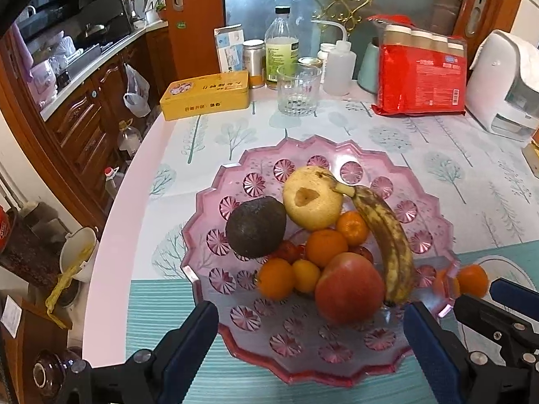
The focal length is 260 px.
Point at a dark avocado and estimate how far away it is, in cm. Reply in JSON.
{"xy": [257, 225], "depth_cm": 23.1}
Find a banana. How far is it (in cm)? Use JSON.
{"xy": [388, 232], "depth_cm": 26.0}
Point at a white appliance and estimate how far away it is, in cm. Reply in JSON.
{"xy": [505, 106], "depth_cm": 43.0}
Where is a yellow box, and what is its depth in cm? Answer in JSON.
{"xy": [216, 93], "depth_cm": 41.3}
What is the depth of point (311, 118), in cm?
44.9
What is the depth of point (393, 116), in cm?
48.5
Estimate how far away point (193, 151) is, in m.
0.38
